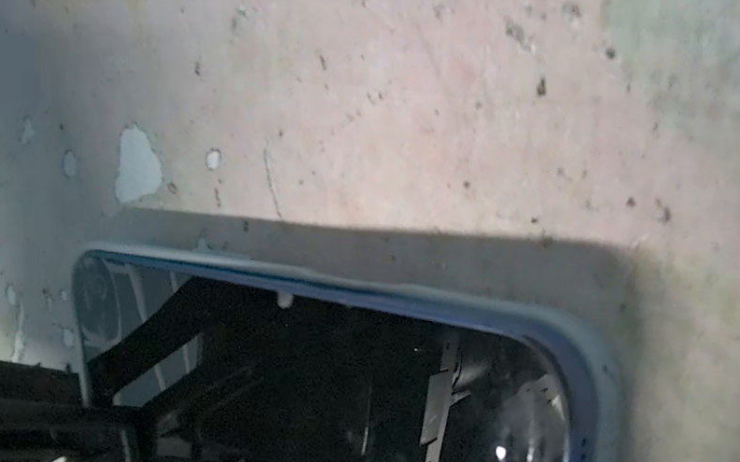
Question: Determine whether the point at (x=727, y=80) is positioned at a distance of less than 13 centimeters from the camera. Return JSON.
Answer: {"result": true}

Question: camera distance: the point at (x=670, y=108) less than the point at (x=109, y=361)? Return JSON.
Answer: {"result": true}

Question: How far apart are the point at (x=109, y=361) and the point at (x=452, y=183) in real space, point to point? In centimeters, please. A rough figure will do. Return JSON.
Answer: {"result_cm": 9}

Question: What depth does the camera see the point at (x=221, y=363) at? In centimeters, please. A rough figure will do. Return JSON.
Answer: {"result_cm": 14}

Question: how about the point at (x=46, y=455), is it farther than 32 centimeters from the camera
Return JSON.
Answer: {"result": false}

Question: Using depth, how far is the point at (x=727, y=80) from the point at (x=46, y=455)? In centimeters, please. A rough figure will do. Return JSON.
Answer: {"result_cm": 14}

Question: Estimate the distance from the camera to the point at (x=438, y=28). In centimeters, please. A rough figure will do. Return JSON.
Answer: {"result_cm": 13}

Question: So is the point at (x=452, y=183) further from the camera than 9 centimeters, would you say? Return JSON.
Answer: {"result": true}

